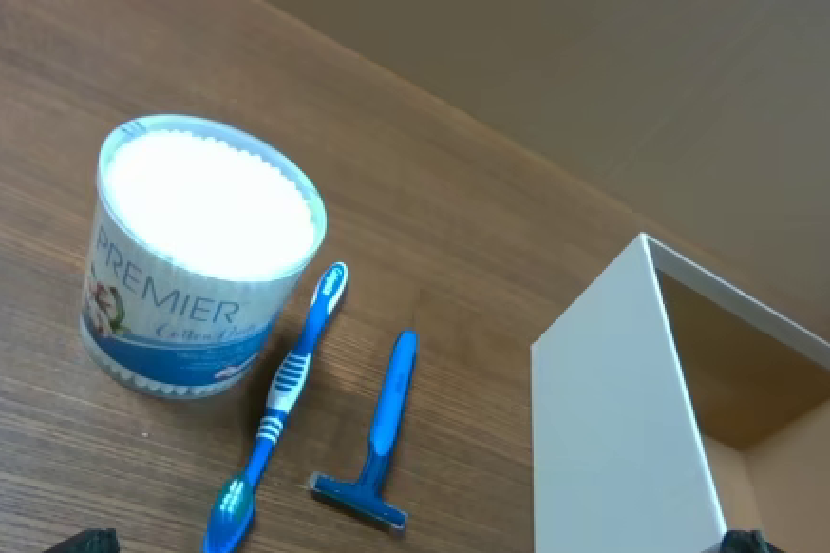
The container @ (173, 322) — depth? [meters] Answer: 0.217 m
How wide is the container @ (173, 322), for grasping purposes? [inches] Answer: 2.8 in
